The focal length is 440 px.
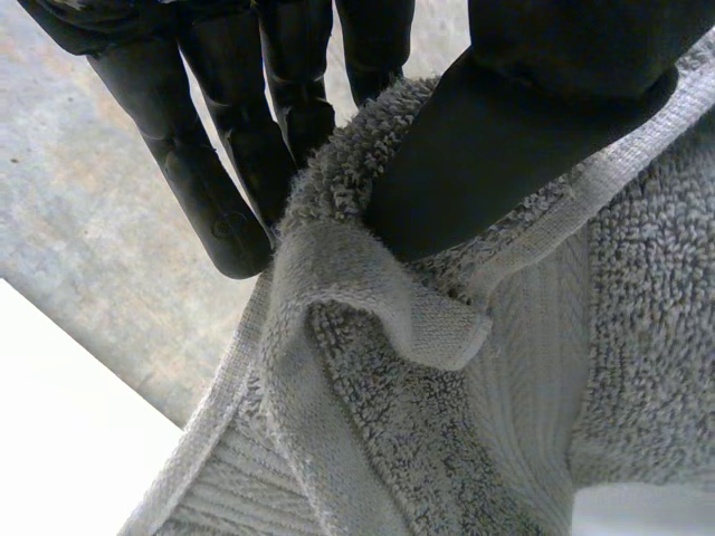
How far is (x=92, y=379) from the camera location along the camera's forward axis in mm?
595

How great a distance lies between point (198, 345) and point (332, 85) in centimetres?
44.8

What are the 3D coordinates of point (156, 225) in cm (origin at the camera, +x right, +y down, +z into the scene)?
(-29.2, -6.8, 63.2)

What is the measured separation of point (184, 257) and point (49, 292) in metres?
0.188

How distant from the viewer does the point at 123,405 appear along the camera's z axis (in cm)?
60.2

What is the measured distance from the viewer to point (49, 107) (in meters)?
0.576

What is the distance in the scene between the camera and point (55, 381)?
1.863 ft

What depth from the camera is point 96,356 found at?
2.100 feet

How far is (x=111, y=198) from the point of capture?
2.006 ft

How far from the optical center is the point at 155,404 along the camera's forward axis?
0.671 metres

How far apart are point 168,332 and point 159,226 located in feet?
0.525

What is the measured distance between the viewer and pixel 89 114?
588 millimetres

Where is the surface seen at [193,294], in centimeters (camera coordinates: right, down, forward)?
(-24.9, 3.4, 66.1)

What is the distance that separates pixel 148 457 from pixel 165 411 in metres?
0.119

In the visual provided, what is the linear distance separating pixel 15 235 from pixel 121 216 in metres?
0.136

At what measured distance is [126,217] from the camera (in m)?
0.621

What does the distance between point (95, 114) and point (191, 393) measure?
1.399 feet

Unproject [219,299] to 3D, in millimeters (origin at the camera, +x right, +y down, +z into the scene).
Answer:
(-213, 43, 672)
